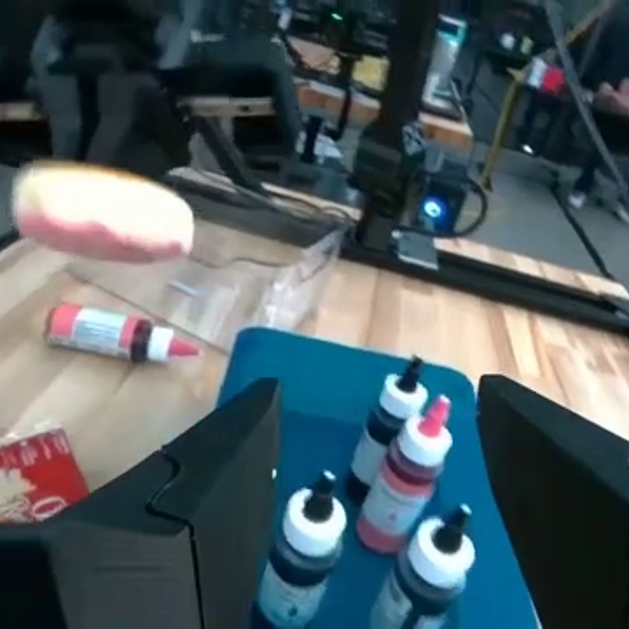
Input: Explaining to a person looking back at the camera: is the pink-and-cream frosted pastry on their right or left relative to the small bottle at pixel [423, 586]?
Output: right
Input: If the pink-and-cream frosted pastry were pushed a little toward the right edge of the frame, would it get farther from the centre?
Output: no
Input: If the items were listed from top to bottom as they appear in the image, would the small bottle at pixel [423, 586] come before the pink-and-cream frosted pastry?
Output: no
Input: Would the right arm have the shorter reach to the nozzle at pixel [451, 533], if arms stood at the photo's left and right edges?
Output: yes
